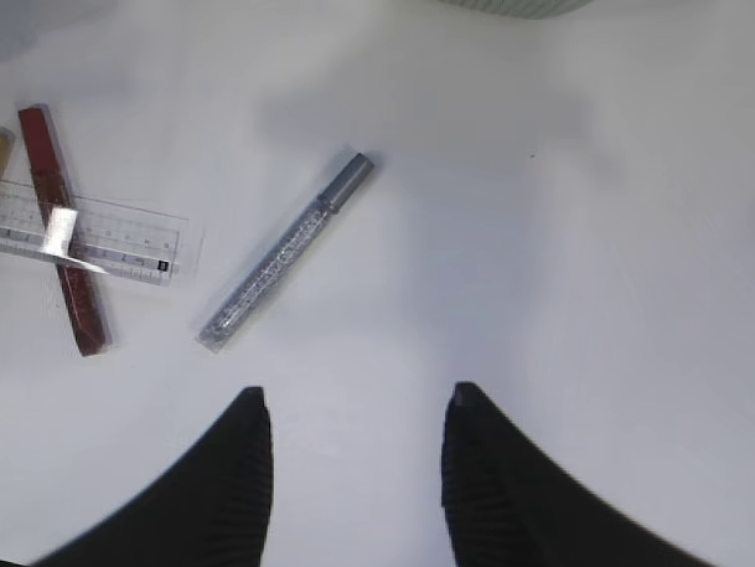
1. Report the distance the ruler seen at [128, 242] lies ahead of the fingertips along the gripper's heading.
20.5 cm
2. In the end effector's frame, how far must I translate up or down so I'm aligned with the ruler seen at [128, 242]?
4.6 cm down
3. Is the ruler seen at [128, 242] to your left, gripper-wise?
yes
